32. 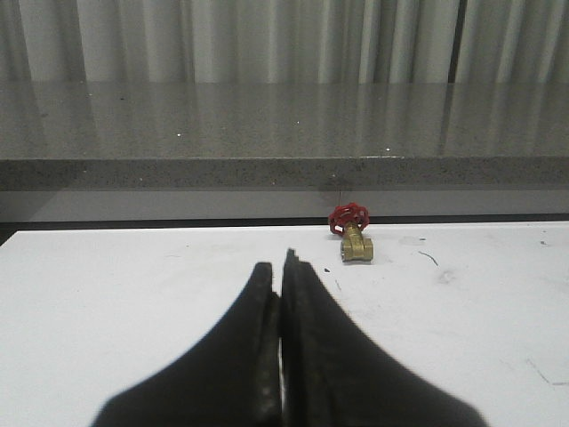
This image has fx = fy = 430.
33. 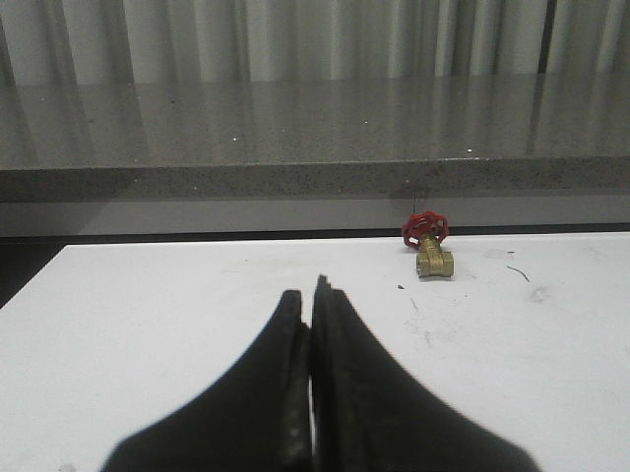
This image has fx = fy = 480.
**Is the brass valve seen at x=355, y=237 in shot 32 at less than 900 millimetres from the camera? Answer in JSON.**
{"result": true}

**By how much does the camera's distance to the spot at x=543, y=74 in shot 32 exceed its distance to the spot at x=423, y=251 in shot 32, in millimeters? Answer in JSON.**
{"result_mm": 641}

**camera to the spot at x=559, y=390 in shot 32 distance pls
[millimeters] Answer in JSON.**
{"result_mm": 332}

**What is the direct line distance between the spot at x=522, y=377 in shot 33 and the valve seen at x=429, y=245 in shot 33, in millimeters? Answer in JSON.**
{"result_mm": 172}

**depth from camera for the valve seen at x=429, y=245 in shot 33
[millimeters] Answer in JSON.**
{"result_mm": 504}

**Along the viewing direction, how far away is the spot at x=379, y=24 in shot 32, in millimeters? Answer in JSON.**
{"result_mm": 985}

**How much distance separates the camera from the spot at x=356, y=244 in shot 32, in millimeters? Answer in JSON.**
{"result_mm": 495}

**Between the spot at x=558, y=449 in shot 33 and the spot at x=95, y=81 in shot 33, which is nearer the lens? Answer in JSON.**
{"result": "spot at x=558, y=449 in shot 33"}

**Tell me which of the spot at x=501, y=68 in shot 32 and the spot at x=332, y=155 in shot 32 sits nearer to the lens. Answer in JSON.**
{"result": "spot at x=332, y=155 in shot 32"}

